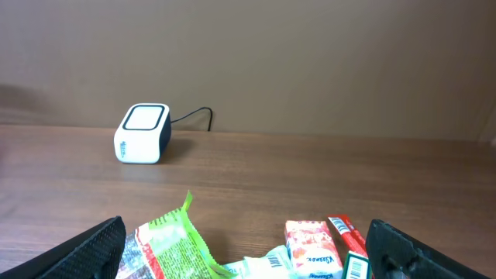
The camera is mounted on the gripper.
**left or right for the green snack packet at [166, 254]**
Easy: left.

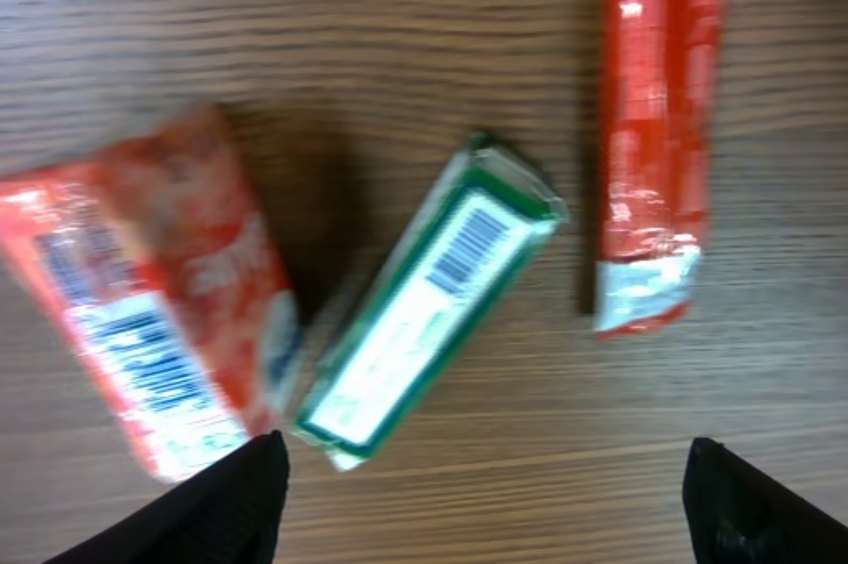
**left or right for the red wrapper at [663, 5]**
Easy: right.

